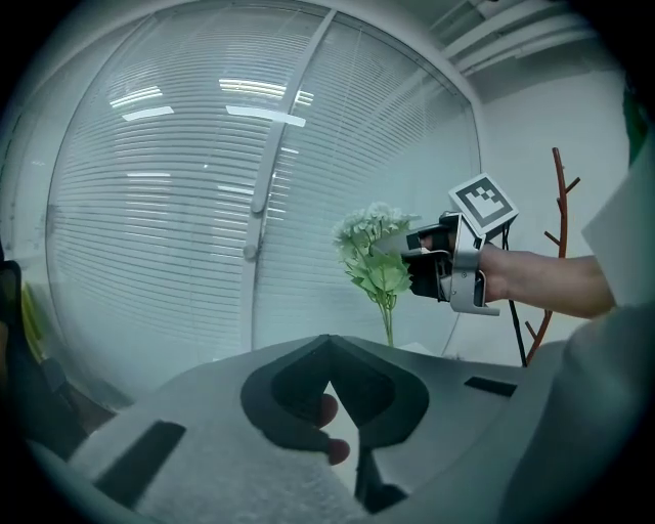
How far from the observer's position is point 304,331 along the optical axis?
0.450 meters

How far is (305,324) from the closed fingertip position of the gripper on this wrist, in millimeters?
376

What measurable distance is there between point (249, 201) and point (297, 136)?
0.222 m

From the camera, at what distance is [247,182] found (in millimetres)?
327

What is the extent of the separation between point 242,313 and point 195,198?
31.6cm

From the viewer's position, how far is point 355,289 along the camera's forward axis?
48.7 centimetres

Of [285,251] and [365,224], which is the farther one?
[285,251]

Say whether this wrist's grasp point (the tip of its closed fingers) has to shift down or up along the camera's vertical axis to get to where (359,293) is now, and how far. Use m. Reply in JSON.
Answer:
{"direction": "down", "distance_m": 0.053}

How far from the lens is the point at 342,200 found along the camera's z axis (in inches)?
16.71

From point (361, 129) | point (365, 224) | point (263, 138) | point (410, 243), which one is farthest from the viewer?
point (361, 129)

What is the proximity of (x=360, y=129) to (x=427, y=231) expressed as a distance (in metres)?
0.451

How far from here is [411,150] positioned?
1.562 feet

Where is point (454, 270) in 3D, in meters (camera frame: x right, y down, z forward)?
(0.138, 0.011, 0.142)

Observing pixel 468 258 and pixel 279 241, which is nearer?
pixel 468 258

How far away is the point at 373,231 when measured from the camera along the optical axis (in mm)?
227

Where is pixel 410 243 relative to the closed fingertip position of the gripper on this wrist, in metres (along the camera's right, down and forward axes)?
(0.092, -0.075, 0.065)

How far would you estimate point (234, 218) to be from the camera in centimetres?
33.2

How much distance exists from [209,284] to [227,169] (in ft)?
0.953

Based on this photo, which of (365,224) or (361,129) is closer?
(365,224)

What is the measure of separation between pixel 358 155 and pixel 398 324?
64.7 cm

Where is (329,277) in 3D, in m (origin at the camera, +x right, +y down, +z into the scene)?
(0.000, 0.050, 0.450)

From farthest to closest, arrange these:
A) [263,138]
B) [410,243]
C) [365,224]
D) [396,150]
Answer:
[396,150], [263,138], [365,224], [410,243]

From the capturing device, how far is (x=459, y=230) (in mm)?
134

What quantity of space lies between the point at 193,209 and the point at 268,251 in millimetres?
219

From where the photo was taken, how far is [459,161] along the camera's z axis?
1.912ft

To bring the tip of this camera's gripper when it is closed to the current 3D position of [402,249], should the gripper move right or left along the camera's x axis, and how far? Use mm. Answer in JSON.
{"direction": "right", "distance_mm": 85}

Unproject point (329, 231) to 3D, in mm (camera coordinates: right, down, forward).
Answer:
(0, -81, 428)
